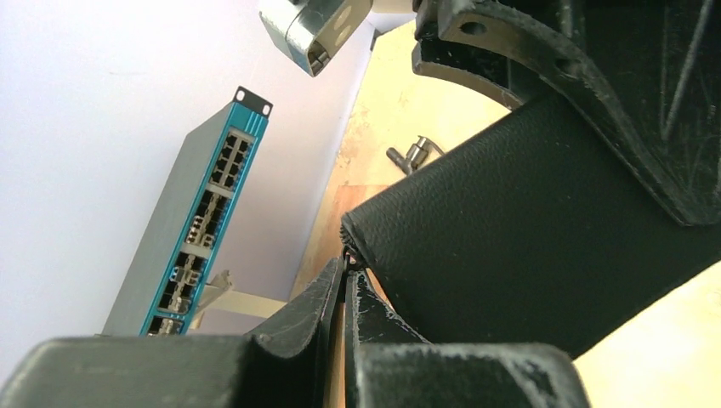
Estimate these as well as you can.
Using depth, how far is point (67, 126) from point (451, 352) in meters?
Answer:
Approx. 0.699 m.
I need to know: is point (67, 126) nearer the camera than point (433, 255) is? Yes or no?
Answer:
No.
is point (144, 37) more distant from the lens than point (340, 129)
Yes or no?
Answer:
No.
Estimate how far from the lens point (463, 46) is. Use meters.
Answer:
Approx. 0.150 m.
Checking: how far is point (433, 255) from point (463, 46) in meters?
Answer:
Approx. 0.088 m.
